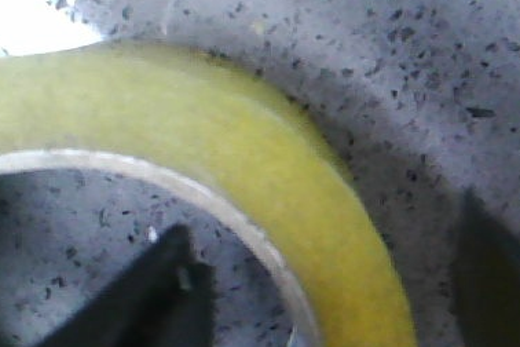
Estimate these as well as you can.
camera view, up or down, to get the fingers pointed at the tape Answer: Up.
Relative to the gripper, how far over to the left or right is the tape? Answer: Left: 2.5 cm.
